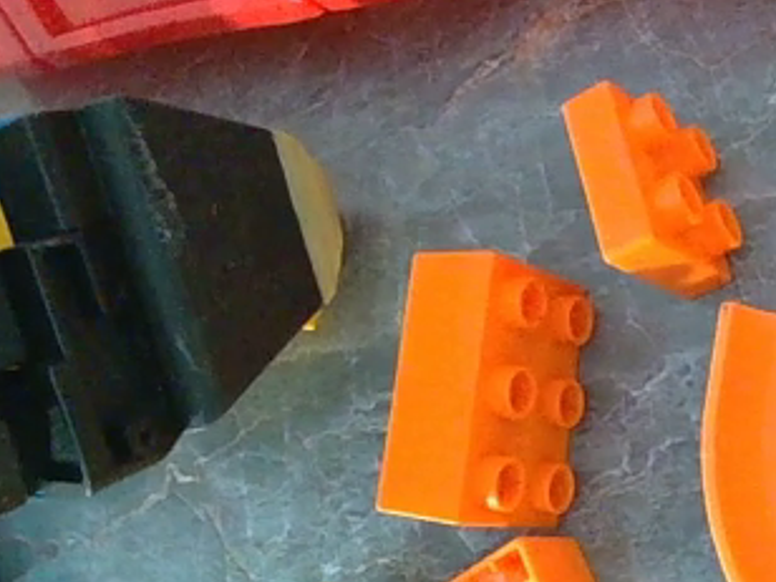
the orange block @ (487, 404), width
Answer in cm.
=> About 3.6 cm.
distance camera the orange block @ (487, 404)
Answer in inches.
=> About 6.8 in.
